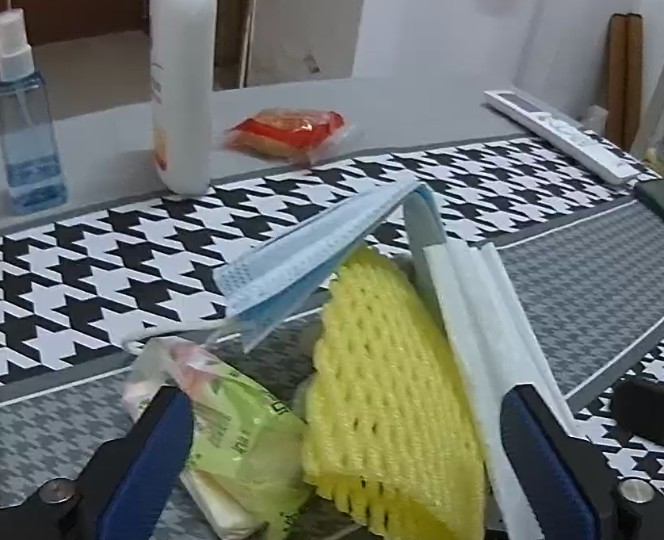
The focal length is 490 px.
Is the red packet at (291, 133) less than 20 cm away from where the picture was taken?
no

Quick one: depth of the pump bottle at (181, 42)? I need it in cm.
That's 23.8 cm.

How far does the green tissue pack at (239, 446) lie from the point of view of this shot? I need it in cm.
I'd say 15.1 cm.

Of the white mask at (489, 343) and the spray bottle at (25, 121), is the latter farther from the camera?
yes

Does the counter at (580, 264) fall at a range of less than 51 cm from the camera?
yes

